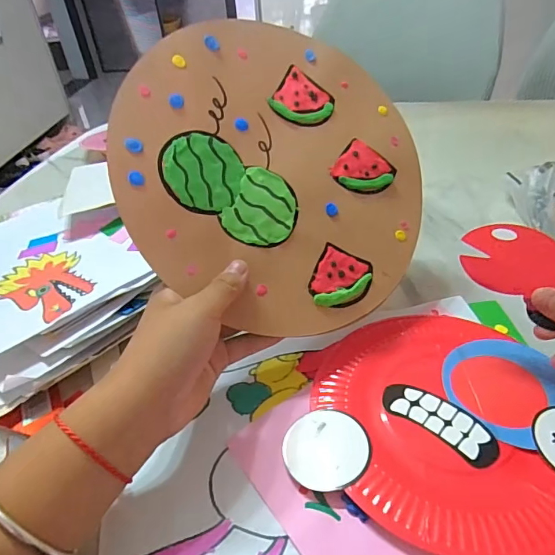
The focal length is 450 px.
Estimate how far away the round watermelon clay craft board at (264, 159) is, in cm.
33.3
